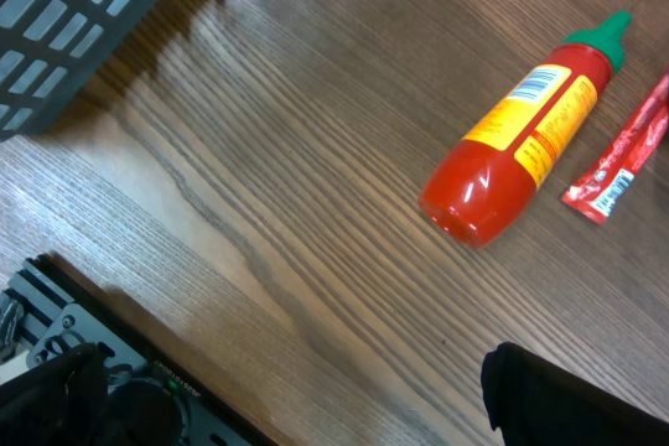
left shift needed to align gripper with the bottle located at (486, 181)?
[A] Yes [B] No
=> [B] No
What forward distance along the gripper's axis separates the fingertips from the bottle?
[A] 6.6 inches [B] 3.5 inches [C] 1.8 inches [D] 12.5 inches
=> [A] 6.6 inches
